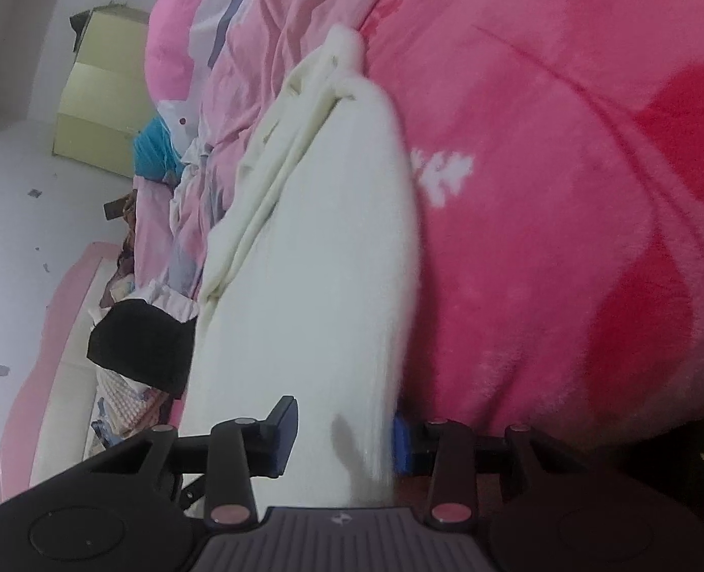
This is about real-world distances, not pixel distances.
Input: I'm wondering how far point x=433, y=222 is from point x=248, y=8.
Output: 636 millimetres
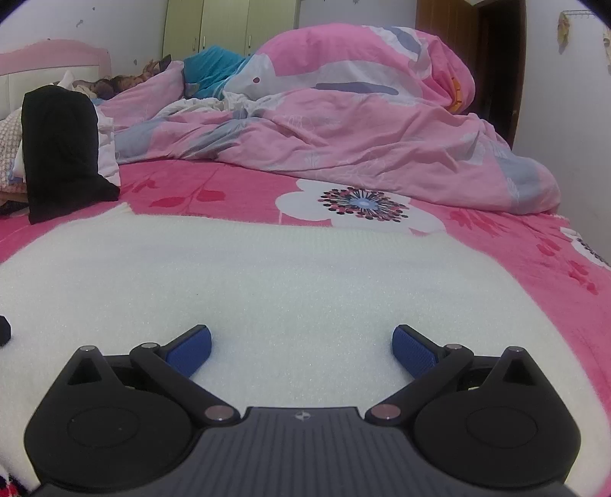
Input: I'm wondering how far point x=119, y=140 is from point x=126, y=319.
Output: 645 millimetres
